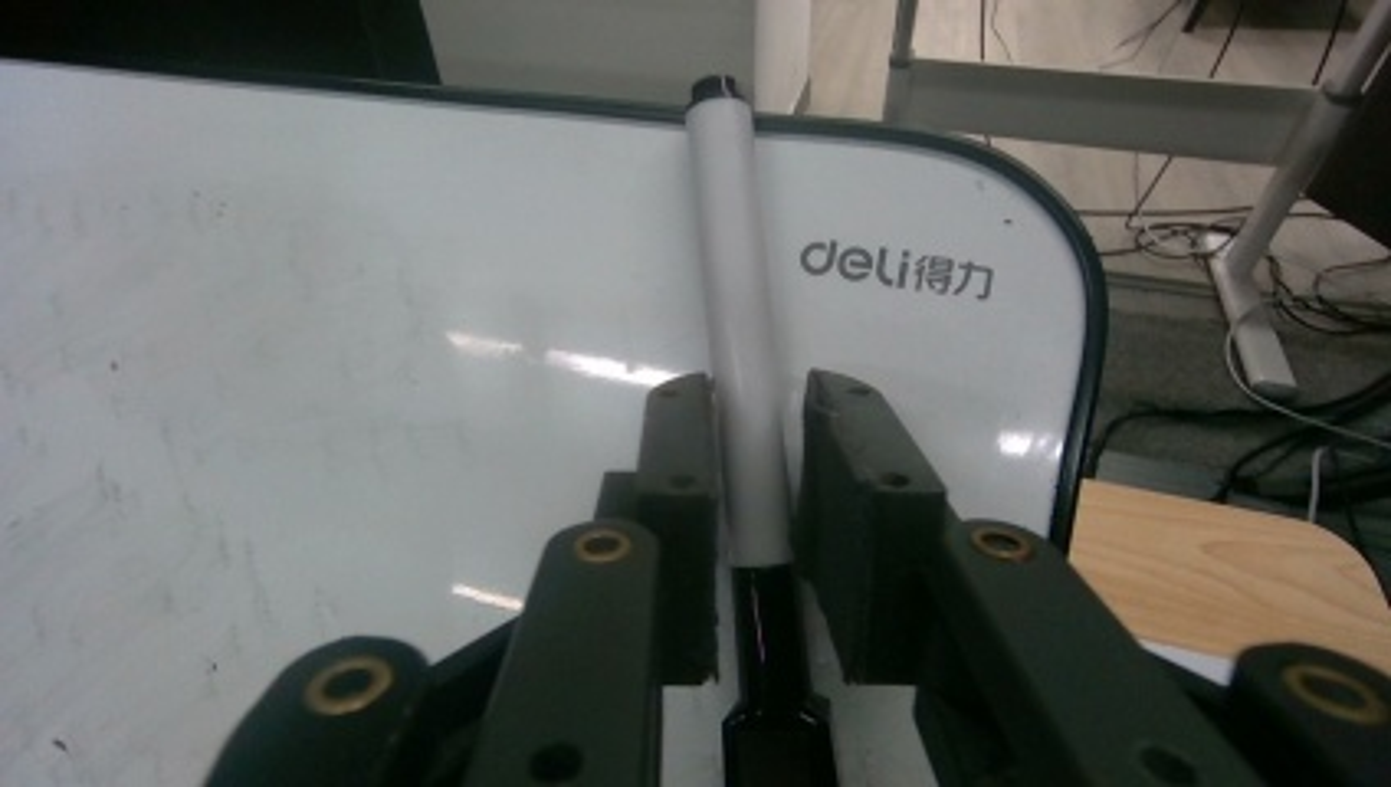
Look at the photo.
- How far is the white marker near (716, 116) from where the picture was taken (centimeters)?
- approx. 9.7 cm
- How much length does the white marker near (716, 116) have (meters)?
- approx. 0.067 m
